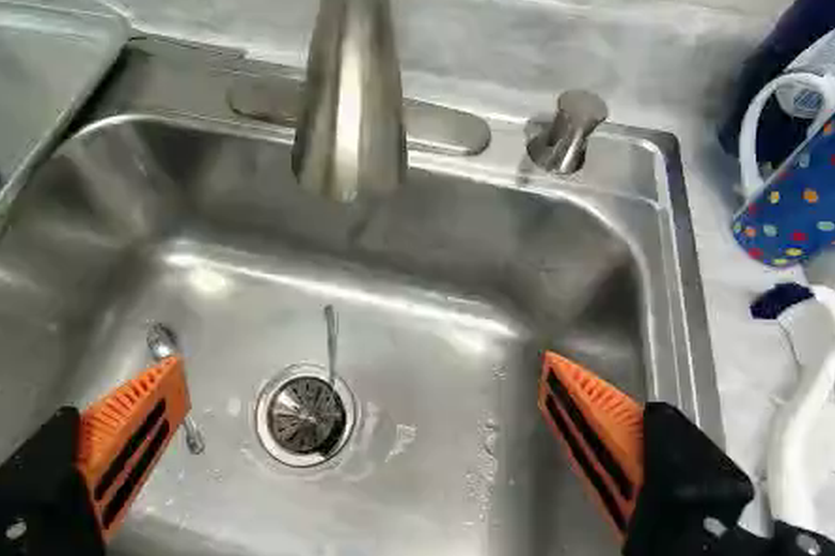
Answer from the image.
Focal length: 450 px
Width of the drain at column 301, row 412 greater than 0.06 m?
yes
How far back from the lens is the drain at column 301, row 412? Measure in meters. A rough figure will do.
Maybe 0.52 m.
